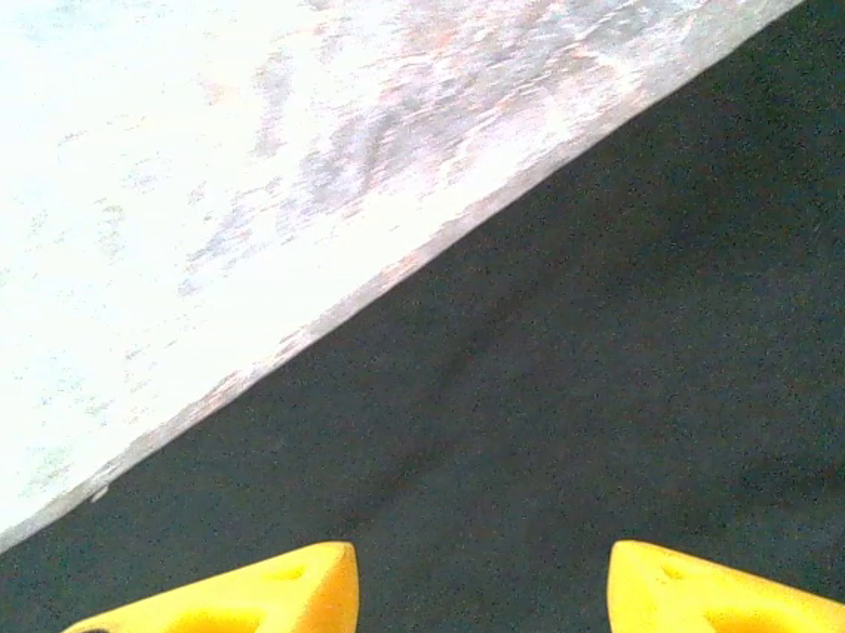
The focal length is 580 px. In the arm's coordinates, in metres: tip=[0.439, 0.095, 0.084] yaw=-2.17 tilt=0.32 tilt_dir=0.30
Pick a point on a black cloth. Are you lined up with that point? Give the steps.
Black cloth: at (684, 352)
Spot straight below the gripper: (542, 426)
Offset right in the picture ≈ 0.034 m
Offset up in the picture ≈ 0.022 m
Picture right, in the arm's axes = (cos(yaw), sin(yaw)) = (cos(-2.17), sin(-2.17)) = (-0.564, -0.826)
Picture up, in the arm's axes = (-sin(yaw), cos(yaw)) = (0.826, -0.564)
Move = offset right * picture right + offset up * picture up = 0.034 * (-0.564, -0.826) + 0.022 * (0.826, -0.564) = (-0.001, -0.040) m
Goal = tip + move = (0.439, 0.095) + (-0.001, -0.040) = (0.438, 0.055) m
Distance to move = sqrt((-0.001)^2 + (-0.040)^2) = 0.040 m
Lined up (within 0.02 m)? 0.040 >= 0.02, so no
